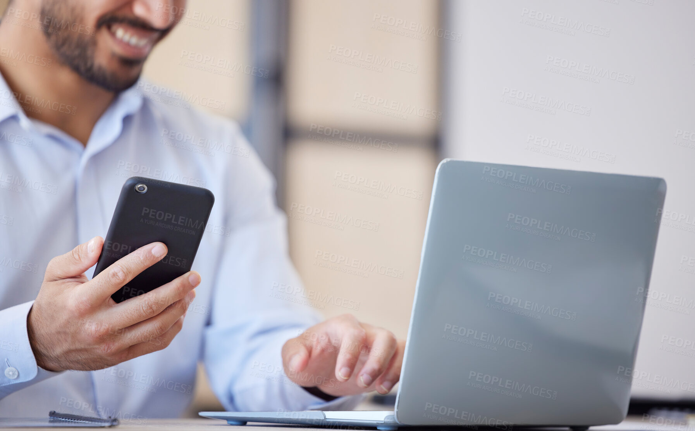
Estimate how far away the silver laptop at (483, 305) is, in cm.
133.5
